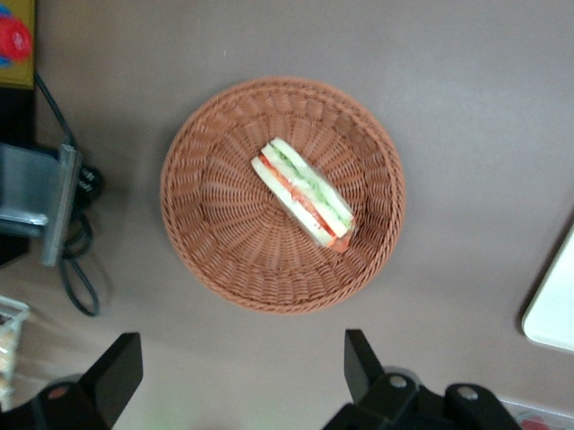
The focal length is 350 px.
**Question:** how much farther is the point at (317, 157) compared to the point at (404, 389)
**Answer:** roughly 331 millimeters

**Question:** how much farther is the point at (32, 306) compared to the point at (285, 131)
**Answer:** roughly 107 millimeters

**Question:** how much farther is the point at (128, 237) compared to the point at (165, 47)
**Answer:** roughly 76 millimeters

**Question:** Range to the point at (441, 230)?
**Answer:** roughly 476 millimeters

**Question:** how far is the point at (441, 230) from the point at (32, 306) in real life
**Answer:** roughly 620 millimeters

